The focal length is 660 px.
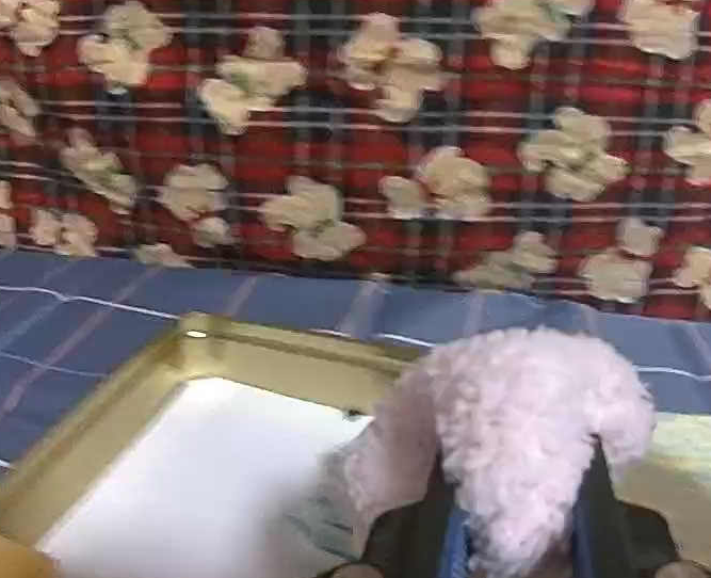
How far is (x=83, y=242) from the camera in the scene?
568 millimetres

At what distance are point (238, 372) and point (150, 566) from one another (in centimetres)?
13.6

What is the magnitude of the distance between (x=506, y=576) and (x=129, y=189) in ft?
1.611

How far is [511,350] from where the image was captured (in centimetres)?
11.3

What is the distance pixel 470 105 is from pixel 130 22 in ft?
0.868

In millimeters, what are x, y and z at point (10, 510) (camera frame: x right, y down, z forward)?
(-139, 82, 218)

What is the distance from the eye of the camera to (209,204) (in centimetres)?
50.7

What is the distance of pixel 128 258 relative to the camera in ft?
1.852

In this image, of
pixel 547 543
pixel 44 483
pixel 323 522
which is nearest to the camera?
pixel 547 543

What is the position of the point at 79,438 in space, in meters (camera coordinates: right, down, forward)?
(-0.124, 0.063, 0.264)

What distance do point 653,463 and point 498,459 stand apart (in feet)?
0.556

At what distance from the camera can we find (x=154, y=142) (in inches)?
19.15

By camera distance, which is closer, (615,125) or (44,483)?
(44,483)

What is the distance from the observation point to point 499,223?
0.477 meters

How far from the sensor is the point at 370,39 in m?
0.426

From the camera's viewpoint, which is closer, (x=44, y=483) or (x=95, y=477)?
(x=44, y=483)

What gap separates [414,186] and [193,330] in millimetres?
206

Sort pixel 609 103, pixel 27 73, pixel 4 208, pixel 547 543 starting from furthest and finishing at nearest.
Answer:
pixel 4 208 > pixel 27 73 > pixel 609 103 > pixel 547 543

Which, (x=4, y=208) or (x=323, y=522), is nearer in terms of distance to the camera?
(x=323, y=522)

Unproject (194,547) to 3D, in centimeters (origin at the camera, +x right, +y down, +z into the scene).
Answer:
(-7.1, 10.4, 25.0)

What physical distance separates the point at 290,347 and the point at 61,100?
0.312 m

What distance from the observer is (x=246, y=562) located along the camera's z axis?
24.5cm

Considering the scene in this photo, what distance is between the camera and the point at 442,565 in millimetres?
81
